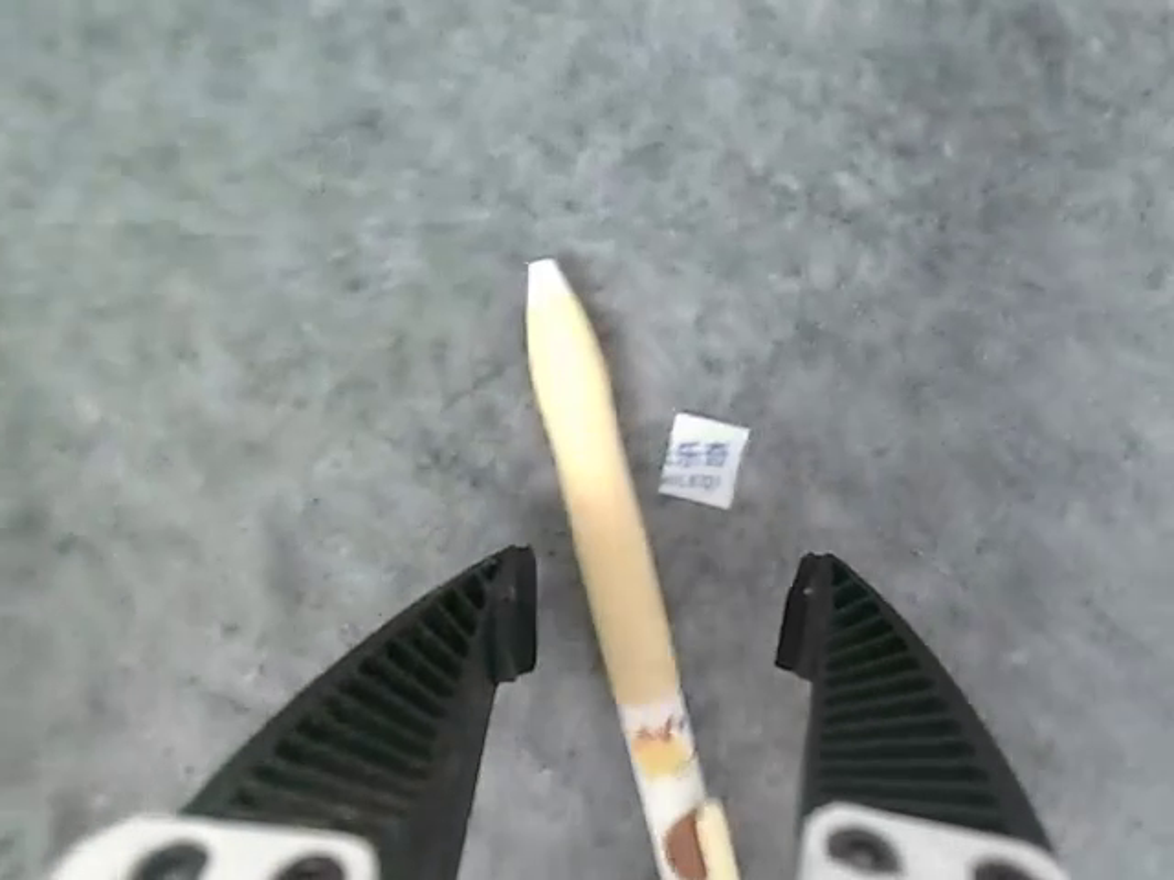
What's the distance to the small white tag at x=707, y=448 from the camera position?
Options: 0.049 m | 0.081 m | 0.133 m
0.133 m
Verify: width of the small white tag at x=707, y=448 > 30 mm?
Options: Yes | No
No
